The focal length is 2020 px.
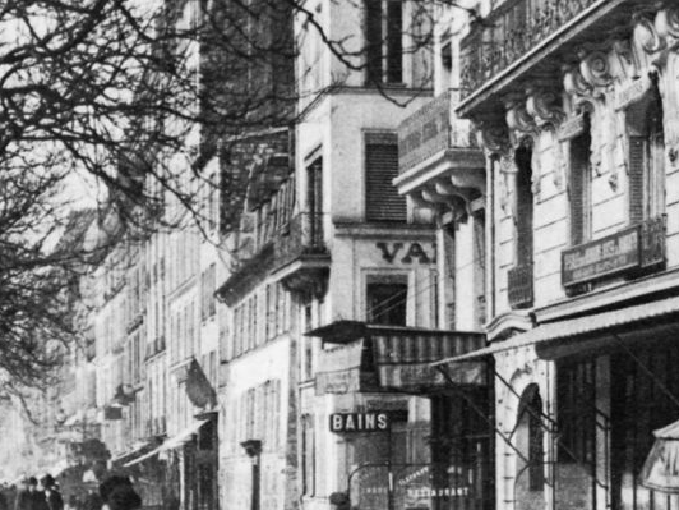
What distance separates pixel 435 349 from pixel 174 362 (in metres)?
50.0

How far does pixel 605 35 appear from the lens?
980 inches

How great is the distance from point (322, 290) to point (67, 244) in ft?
27.0

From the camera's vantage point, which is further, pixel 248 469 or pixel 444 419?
pixel 248 469

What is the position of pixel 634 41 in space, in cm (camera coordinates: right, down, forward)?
(353, -255, 2408)

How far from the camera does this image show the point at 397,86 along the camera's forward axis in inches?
1709

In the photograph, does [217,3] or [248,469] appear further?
[248,469]

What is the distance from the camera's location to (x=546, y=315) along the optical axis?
25592mm

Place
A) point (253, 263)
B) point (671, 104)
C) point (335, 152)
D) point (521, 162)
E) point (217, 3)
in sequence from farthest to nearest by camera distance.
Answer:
point (253, 263)
point (335, 152)
point (521, 162)
point (671, 104)
point (217, 3)

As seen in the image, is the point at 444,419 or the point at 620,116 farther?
the point at 444,419

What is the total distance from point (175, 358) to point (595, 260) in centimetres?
5526

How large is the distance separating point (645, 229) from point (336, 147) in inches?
859

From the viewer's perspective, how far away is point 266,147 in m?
53.7

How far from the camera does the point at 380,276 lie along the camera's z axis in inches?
1743

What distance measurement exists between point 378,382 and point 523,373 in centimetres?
235

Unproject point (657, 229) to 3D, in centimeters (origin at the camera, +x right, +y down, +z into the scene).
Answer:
(365, -29, 2305)

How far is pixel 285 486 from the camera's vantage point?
48497mm

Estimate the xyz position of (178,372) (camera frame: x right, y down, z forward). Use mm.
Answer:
(-6039, 4398, 75862)

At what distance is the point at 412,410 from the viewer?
4158 cm

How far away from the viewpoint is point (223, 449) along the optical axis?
2395 inches

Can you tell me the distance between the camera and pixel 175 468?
245 ft

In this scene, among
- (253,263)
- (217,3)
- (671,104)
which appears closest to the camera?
(217,3)

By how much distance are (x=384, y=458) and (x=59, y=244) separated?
32.0ft
